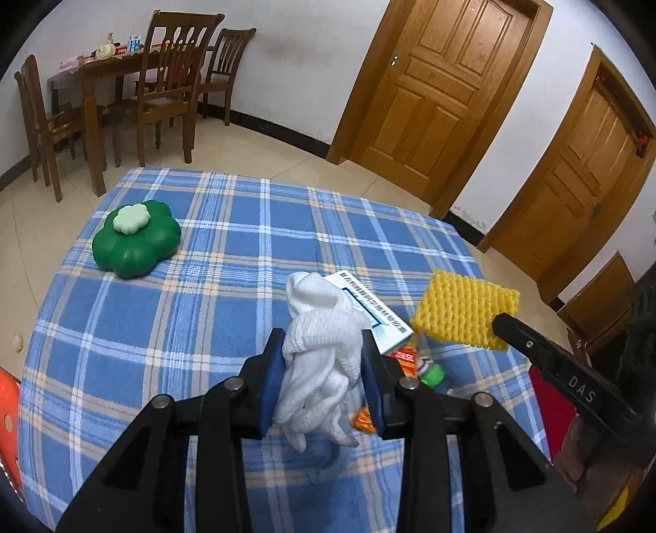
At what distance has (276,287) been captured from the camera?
0.735ft

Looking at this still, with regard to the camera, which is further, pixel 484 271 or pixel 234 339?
pixel 484 271

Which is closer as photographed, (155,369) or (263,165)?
(155,369)

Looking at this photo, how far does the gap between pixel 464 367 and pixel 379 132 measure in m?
1.903

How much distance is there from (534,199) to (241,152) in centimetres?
224.7

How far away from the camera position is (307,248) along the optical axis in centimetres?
27.1

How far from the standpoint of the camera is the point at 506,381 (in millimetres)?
226

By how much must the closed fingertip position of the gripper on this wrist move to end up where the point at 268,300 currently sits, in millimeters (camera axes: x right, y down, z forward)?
(-48, -10, 83)

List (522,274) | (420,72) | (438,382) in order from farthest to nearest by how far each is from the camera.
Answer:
1. (522,274)
2. (420,72)
3. (438,382)

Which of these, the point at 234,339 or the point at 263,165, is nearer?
the point at 234,339

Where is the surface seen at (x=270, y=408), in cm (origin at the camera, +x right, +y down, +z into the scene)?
(-1.9, 4.7, 7.6)

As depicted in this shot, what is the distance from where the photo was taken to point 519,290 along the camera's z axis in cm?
154.1

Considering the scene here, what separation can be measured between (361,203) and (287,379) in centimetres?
31.8

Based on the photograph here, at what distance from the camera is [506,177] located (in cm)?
129.0

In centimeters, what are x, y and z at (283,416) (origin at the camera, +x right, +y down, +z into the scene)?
(-1.7, 5.9, 9.0)

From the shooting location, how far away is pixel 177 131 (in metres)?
1.562

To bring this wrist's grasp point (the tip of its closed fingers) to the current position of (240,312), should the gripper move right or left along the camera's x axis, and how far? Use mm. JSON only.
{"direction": "left", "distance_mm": 69}

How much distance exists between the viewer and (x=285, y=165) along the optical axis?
1.574m

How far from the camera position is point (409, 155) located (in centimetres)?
171.3

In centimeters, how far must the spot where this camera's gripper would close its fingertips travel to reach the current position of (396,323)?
8.2

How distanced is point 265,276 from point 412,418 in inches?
7.52

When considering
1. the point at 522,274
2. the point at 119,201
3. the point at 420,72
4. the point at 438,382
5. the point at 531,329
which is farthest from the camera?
the point at 522,274

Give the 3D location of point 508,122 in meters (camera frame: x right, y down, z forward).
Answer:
(1.159, -0.941, 1.062)

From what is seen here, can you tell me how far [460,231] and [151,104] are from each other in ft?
7.042

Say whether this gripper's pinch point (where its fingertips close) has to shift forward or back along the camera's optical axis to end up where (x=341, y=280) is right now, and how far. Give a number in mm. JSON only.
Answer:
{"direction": "forward", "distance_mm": 93}

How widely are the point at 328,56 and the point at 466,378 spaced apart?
6.330 feet

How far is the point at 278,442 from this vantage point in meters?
0.140
